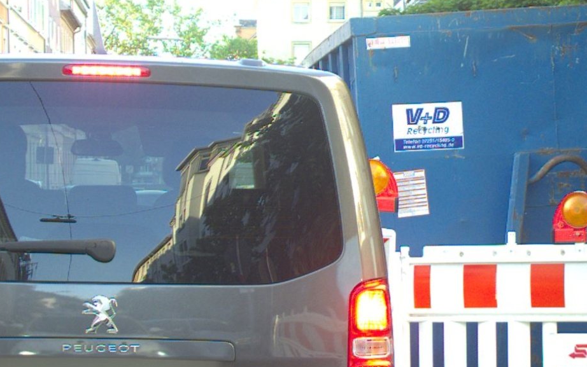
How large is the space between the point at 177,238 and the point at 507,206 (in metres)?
7.62

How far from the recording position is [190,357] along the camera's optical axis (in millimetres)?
6345

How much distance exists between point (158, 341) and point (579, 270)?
6.36m

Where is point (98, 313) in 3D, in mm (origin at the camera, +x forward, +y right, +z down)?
(6302, -564, 375)

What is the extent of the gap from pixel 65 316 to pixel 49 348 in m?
0.10

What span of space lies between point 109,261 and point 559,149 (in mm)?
7905

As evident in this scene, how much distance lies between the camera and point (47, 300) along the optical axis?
6.29m

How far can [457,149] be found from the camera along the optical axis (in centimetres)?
1381

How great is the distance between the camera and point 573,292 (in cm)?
1233

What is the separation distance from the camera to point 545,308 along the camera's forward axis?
40.7 ft

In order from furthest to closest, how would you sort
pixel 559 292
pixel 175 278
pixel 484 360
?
pixel 484 360, pixel 559 292, pixel 175 278

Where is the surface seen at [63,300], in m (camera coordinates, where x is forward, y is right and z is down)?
(6.29, -0.66, 0.34)

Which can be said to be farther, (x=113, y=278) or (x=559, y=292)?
(x=559, y=292)

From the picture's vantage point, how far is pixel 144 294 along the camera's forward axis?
6.36 meters

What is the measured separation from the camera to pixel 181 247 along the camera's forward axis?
256 inches

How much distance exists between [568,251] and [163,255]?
783 cm

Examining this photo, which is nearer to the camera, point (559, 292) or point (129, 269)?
point (129, 269)

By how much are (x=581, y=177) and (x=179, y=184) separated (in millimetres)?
7738

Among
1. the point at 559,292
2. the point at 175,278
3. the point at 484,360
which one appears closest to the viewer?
the point at 175,278

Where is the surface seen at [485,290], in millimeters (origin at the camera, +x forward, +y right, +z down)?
(12525, 1104, 615)

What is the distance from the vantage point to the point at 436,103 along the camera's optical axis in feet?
45.2

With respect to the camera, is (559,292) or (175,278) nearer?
(175,278)

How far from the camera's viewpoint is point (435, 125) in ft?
45.3
